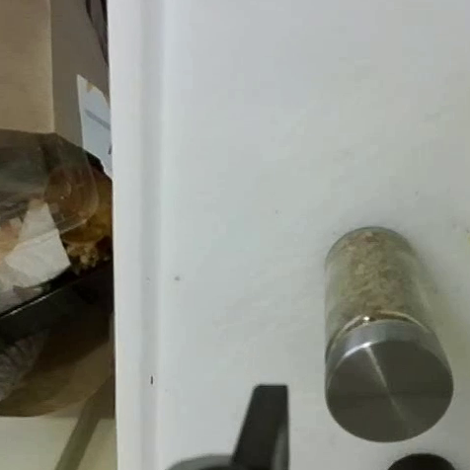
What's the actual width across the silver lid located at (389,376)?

~4 cm

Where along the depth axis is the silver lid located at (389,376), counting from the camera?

~24 cm

